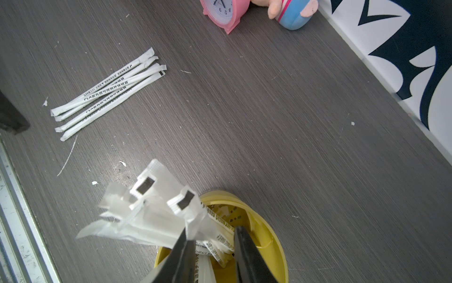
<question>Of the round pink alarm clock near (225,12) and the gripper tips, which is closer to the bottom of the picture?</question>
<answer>the gripper tips</answer>
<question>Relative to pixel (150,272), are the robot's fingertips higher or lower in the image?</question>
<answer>higher</answer>
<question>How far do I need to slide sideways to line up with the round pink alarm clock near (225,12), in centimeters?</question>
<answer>1.2 to the right</answer>
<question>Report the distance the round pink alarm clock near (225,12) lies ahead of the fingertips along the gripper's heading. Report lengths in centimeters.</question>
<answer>32.1</answer>
